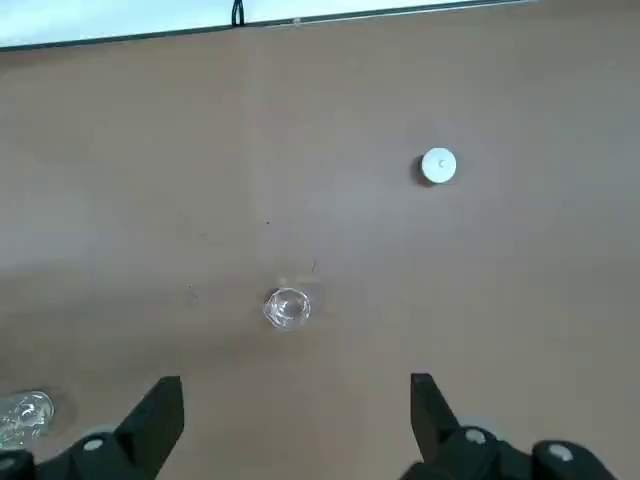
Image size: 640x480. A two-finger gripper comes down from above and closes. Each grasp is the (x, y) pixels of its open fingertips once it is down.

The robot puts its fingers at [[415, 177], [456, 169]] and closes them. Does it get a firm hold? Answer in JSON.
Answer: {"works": true}

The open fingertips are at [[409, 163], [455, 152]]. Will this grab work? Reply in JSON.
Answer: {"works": true}

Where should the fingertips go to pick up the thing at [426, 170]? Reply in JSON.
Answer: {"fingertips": [[423, 147], [446, 187]]}

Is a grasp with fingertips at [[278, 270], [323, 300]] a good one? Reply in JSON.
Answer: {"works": false, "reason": "slips"}

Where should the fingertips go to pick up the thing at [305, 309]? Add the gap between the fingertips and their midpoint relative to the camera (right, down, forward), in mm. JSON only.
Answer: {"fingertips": [[262, 297], [314, 316]], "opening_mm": 85, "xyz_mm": [-50, 101, 599]}

